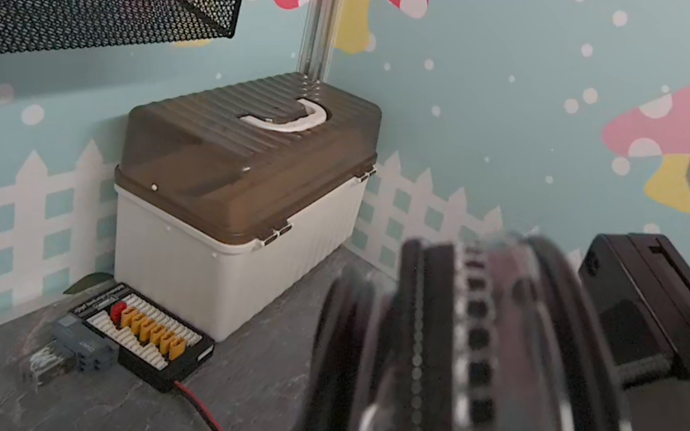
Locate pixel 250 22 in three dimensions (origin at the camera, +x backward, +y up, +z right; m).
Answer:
(-0.783, 0.258, -0.130)

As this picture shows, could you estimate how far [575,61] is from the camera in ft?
2.127

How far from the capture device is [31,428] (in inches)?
22.72

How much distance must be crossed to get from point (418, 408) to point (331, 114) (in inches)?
27.94

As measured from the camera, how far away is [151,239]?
2.215 ft

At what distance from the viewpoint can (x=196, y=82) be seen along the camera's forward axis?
0.764m

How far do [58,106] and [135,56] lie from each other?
0.311ft

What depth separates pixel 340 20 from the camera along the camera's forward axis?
2.818 feet

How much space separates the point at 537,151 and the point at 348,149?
26.1 cm

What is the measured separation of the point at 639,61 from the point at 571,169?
0.513 feet

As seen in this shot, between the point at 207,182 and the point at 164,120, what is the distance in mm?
80

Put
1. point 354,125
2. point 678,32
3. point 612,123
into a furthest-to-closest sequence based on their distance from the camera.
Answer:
point 354,125 → point 612,123 → point 678,32

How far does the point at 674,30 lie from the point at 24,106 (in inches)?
27.89

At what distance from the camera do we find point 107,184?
73.6cm

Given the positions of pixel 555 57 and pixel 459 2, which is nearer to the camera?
pixel 555 57

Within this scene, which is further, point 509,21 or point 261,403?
point 509,21

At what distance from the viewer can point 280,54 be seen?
85.5cm

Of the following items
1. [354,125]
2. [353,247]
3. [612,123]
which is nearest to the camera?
[612,123]

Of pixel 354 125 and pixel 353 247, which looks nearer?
pixel 354 125

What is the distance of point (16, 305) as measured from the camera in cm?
72.5

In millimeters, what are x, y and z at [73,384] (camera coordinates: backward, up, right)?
(-622, -144, -255)

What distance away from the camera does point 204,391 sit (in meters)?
0.639

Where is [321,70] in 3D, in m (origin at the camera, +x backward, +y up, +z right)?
(-0.896, 0.224, -0.036)
